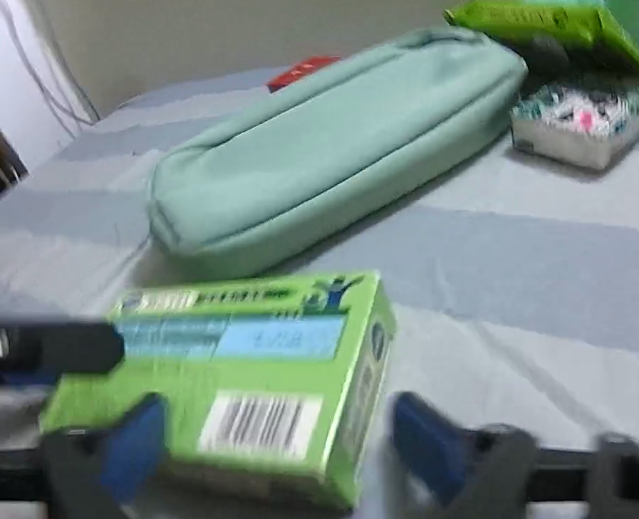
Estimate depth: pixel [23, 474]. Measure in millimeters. 73 millimeters
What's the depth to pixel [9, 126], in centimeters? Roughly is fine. 76 centimeters
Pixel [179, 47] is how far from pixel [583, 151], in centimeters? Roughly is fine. 49 centimeters
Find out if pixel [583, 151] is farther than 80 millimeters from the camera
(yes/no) yes
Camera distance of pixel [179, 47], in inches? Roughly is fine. 22 inches
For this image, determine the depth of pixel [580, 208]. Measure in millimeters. 170 millimeters
